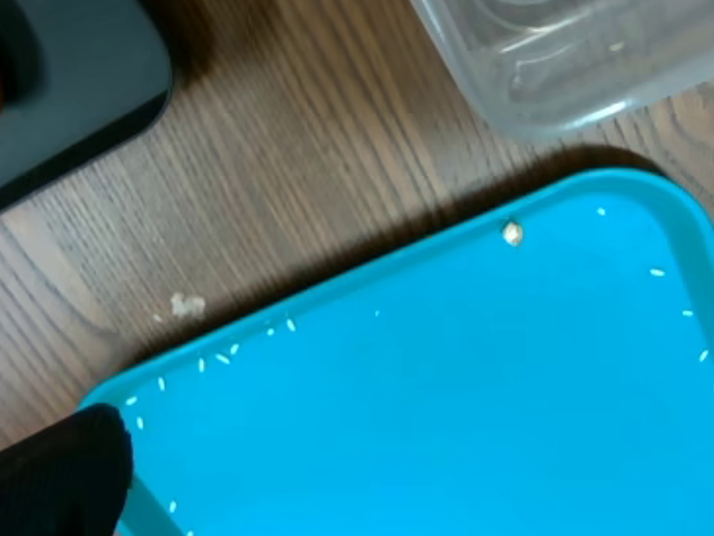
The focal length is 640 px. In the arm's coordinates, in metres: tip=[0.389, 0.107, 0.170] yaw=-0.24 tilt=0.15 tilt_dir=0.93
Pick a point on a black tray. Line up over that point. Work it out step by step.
Black tray: at (73, 40)
Going straight down, the gripper lands at: (410, 164)
Offset right in the picture ≈ -0.128 m
Offset up in the picture ≈ 0.049 m
Picture right, in the arm's axes = (cos(yaw), sin(yaw)) = (cos(-0.24), sin(-0.24)) = (0.971, -0.238)
Picture up, in the arm's axes = (-sin(yaw), cos(yaw)) = (0.238, 0.971)
Move = offset right * picture right + offset up * picture up = -0.128 * (0.971, -0.238) + 0.049 * (0.238, 0.971) = (-0.113, 0.078) m
Target = tip + move = (0.389, 0.107) + (-0.113, 0.078) = (0.276, 0.185) m
Distance to move = sqrt((-0.113)^2 + 0.078^2) = 0.137 m
Lined up before the move (within 0.02 m)? 0.137 >= 0.02, so no
